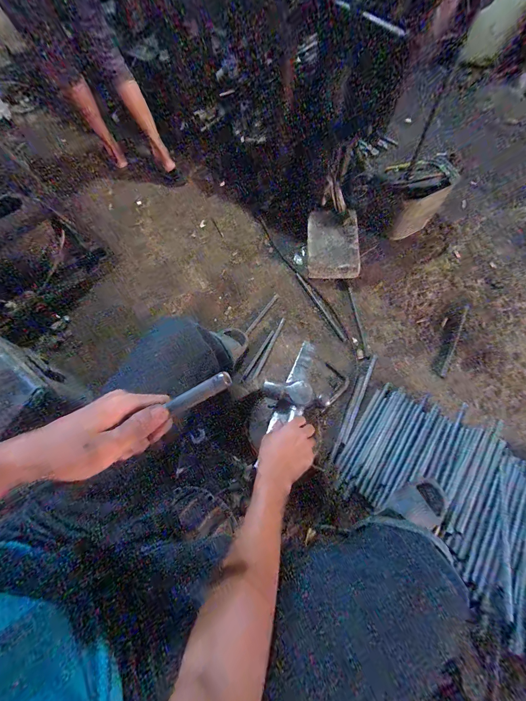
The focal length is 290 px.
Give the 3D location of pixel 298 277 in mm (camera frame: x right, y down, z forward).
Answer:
(144, -297, 1178)

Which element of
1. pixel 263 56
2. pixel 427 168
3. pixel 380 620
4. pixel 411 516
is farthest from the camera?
pixel 427 168

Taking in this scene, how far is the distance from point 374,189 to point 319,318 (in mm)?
596

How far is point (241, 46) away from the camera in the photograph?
1.026 meters

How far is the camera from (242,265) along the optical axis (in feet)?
4.011

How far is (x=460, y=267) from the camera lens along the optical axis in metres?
1.219

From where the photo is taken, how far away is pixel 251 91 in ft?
3.645

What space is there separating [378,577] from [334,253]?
100.4 cm

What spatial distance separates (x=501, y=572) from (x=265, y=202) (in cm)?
144.8

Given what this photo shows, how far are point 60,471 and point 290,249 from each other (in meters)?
1.153

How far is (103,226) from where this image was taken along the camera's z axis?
123.7 cm

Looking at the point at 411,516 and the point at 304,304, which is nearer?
the point at 411,516

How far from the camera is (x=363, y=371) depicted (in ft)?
3.318

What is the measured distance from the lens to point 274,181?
1.285m

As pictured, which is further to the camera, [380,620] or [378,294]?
[378,294]

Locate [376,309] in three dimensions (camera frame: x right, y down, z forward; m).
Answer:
(0.447, -0.163, 1.138)

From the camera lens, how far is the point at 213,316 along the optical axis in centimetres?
111.9

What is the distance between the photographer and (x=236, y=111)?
3.814 feet

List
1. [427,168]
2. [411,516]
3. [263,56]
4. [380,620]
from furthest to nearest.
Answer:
[427,168]
[263,56]
[411,516]
[380,620]

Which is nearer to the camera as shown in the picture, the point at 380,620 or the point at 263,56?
the point at 380,620

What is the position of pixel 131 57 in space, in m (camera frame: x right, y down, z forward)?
(-0.510, -1.140, 1.126)

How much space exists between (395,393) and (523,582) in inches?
20.37

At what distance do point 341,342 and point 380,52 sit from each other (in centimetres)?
95.8
